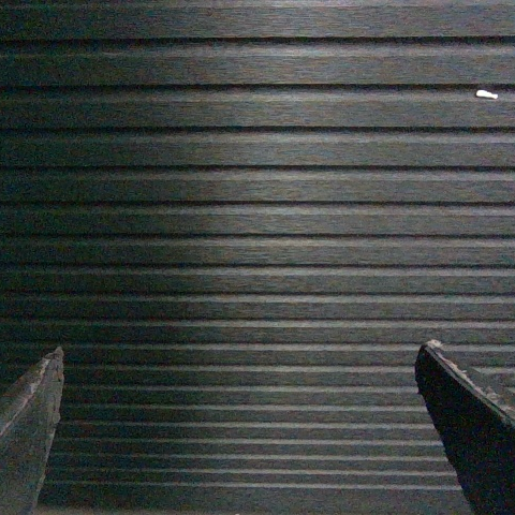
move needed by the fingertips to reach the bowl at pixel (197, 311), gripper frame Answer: Bowl not found
